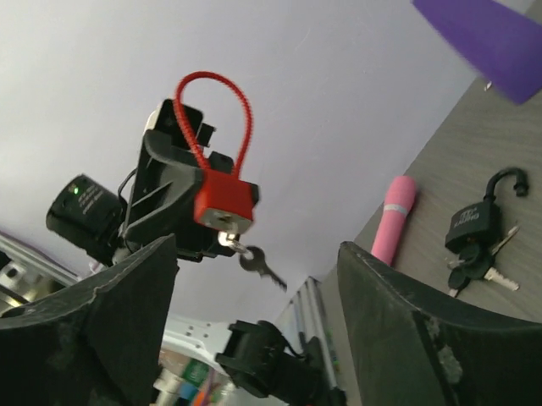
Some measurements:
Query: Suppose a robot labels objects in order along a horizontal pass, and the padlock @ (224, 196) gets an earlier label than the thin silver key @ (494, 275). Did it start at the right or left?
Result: left
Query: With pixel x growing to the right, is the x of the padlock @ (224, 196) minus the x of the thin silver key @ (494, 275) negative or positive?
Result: negative
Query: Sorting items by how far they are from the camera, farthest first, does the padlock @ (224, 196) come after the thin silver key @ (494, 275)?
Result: yes
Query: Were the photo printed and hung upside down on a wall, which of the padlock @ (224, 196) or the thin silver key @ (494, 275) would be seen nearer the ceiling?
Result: the thin silver key
